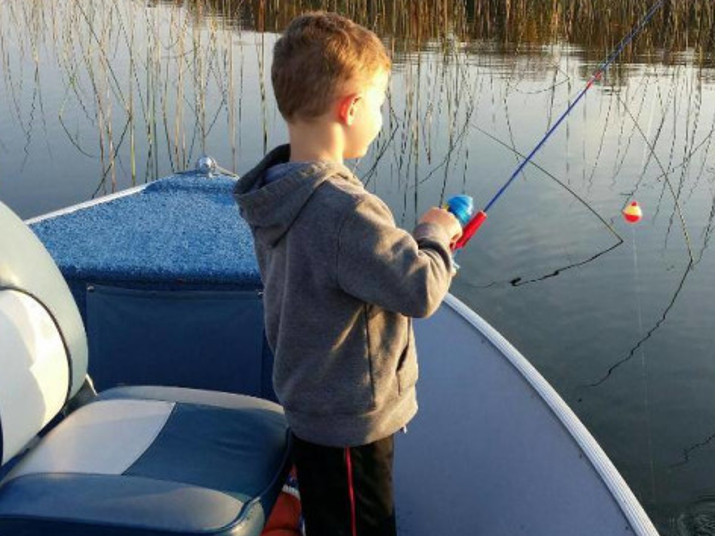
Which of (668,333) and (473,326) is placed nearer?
(473,326)

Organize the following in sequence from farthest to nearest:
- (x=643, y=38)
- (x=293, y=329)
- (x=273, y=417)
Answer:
1. (x=643, y=38)
2. (x=273, y=417)
3. (x=293, y=329)

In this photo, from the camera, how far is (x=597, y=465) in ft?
4.79

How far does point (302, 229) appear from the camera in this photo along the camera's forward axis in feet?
4.27

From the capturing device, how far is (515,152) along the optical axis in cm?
535

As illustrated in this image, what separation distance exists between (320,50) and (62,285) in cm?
74

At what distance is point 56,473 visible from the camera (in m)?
1.50

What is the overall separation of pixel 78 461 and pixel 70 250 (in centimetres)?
83

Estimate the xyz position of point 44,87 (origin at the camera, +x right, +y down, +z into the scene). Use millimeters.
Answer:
(-2119, -1237, 6800)

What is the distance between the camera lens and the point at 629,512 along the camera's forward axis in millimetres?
1338

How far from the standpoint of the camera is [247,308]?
217 centimetres

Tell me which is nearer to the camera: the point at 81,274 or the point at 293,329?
the point at 293,329

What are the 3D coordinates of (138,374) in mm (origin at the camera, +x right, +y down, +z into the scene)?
(-483, 236, 2232)

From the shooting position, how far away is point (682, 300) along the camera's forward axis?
3.69 m

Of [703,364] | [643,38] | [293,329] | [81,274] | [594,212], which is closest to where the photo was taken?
[293,329]

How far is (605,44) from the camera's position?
323 inches

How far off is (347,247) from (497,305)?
2.54 m

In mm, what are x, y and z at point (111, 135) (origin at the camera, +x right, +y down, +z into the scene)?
(-1269, -690, 5154)

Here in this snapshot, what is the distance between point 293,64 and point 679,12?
7768 millimetres

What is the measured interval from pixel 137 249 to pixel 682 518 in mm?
1528

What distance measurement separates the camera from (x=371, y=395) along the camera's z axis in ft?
4.51

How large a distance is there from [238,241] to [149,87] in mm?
3515

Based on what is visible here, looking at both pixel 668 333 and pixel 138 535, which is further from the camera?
pixel 668 333
